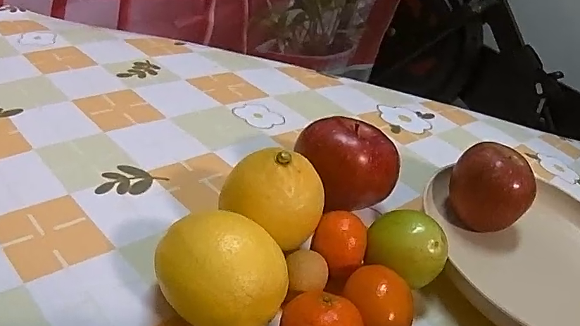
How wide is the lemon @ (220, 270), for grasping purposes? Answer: ~0.060 metres
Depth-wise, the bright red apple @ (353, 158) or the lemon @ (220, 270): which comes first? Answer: the lemon
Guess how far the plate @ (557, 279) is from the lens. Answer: ~0.340 metres
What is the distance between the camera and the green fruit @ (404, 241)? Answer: ~0.273 metres
